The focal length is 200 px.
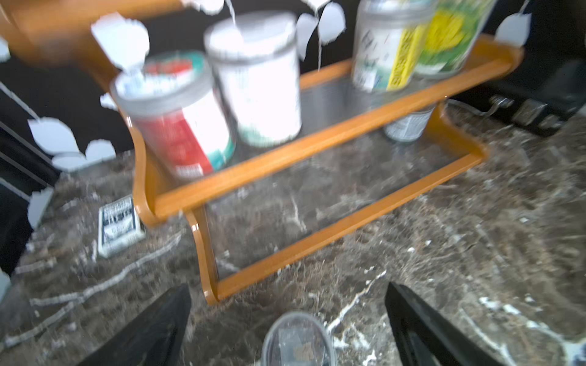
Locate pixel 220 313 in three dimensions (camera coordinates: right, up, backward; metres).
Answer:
(-0.089, -0.169, -0.273)

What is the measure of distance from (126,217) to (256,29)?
373 millimetres

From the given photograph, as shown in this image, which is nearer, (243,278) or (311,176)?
(243,278)

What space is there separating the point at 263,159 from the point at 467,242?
12.27 inches

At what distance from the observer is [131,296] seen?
0.985ft

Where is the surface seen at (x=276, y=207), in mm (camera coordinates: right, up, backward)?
(-21, -49, -364)

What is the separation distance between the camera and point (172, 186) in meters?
0.21

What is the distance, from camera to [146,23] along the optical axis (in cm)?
39.9

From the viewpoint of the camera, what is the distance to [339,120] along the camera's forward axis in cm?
24.8

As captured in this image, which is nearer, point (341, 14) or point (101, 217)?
point (101, 217)

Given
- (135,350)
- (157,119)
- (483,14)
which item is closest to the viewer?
(135,350)

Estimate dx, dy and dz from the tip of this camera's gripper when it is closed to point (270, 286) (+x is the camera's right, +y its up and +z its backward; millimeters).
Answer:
(-25, -92, -192)

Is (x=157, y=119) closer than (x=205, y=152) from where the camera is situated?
Yes

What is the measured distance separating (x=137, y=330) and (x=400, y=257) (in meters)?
0.31

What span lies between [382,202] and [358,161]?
10.8 centimetres

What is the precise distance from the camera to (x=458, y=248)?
29.0 centimetres

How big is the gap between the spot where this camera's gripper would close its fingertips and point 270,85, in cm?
15.6

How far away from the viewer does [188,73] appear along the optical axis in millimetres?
167

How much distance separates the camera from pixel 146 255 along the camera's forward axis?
33.7 cm

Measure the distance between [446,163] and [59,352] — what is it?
25.58 inches

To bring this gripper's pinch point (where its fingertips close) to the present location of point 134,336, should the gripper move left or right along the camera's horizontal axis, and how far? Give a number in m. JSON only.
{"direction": "left", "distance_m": 0.049}

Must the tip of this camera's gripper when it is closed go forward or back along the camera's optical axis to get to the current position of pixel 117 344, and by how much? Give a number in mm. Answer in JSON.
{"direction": "back", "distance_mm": 33}

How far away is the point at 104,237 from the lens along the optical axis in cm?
34.5

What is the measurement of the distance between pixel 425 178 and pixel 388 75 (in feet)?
0.59

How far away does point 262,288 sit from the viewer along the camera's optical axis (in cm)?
28.6

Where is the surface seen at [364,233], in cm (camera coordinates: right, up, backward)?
(12.0, -8.1, -31.9)

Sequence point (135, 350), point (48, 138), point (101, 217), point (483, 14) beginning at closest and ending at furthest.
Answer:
point (135, 350) → point (483, 14) → point (101, 217) → point (48, 138)
